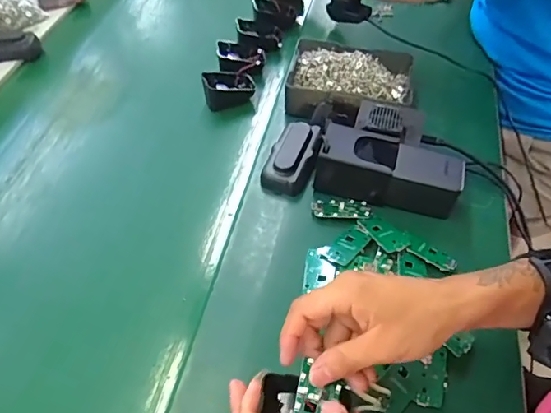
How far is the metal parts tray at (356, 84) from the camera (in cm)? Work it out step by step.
Edge pixels: (285, 84), (412, 88)
Real size: about 16.8 cm
Size in pixels = sqrt((412 - 285)^2 + (88 - 84)^2) = 127 px
Focal length: about 470 px
Depth = focal length * real size / size in pixels = 470 * 16.8 / 127 = 62.2 cm
